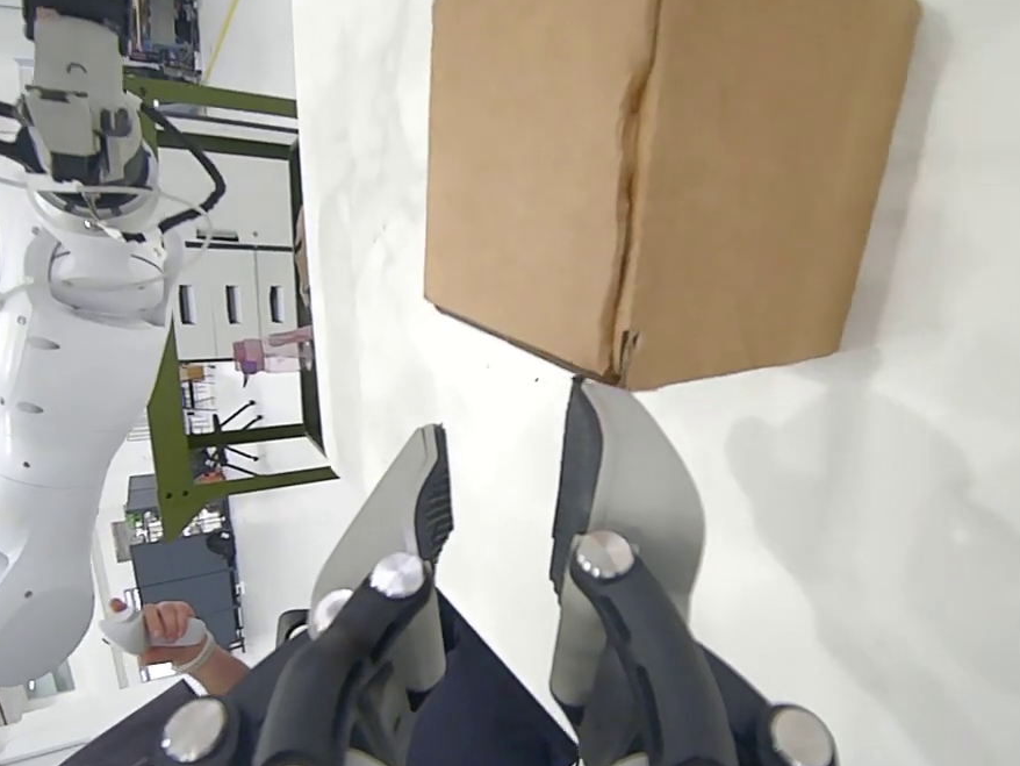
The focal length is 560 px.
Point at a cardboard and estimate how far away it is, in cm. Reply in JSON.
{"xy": [667, 92], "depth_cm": 8.9}
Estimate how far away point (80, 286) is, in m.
0.378
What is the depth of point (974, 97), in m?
0.109
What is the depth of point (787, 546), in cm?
16.6
